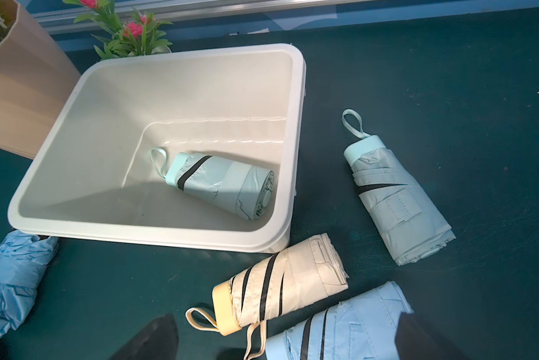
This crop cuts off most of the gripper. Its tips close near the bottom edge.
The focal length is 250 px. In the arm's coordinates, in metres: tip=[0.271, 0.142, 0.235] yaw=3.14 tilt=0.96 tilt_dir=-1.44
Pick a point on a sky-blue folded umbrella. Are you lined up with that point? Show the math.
Sky-blue folded umbrella: at (339, 351)
Spot straight below the gripper: (317, 337)
Offset right in the image ≈ 0.022 m
Offset up in the image ≈ -0.012 m
Image right, in the arm's axes = (cos(yaw), sin(yaw)) = (cos(3.14), sin(3.14)) = (-1.000, 0.002)
Image up, in the arm's axes = (-sin(yaw), cos(yaw)) = (-0.002, -1.000)
Move = offset right × image right + offset up × image up = 0.022 × (-1.000, 0.002) + (-0.012) × (-0.002, -1.000) = (-0.022, 0.012) m
Goal = tip + move = (0.271, 0.142) + (-0.022, 0.012) = (0.249, 0.154) m
Distance to move = √((-0.022)² + 0.012²) = 0.025 m
Lined up (within 0.02 m)? 0.025 ≥ 0.02, so no
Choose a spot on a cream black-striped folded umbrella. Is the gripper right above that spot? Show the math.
Cream black-striped folded umbrella: at (284, 285)
Spot straight below the gripper: (317, 337)
Offset right in the image ≈ -0.034 m
Offset up in the image ≈ 0.048 m
Image right, in the arm's axes = (cos(yaw), sin(yaw)) = (cos(3.14), sin(3.14)) = (-1.000, 0.002)
Image up, in the arm's axes = (-sin(yaw), cos(yaw)) = (-0.002, -1.000)
Move = offset right × image right + offset up × image up = -0.034 × (-1.000, 0.002) + 0.048 × (-0.002, -1.000) = (0.034, -0.048) m
Goal = tip + move = (0.271, 0.142) + (0.034, -0.048) = (0.305, 0.094) m
Distance to move = √(0.034² + (-0.048)²) = 0.059 m
Lined up (within 0.02 m)? 0.059 ≥ 0.02, so no
